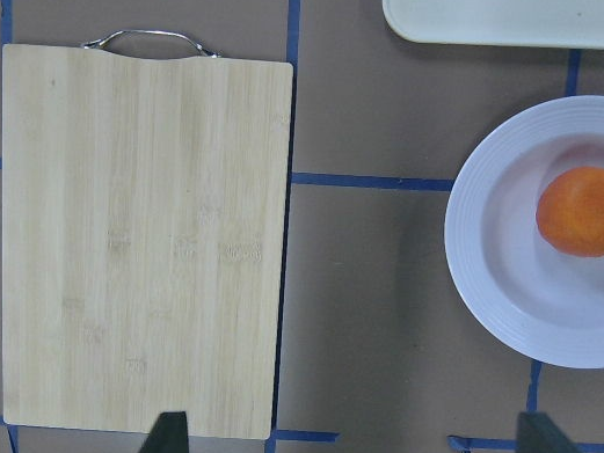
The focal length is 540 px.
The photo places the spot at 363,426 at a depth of 494 millimetres.
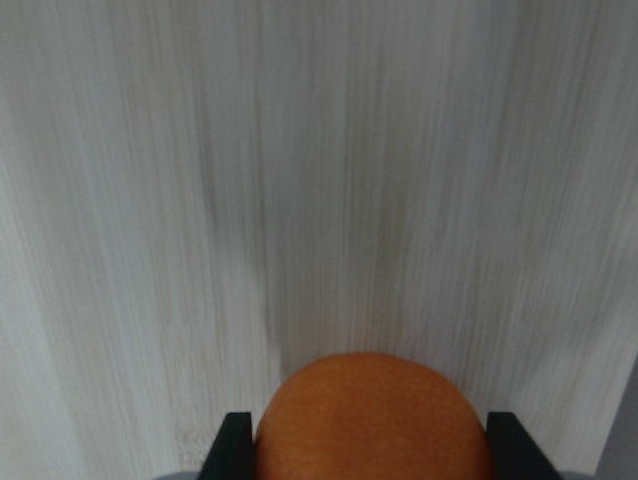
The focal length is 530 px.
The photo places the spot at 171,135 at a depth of 141 millimetres.
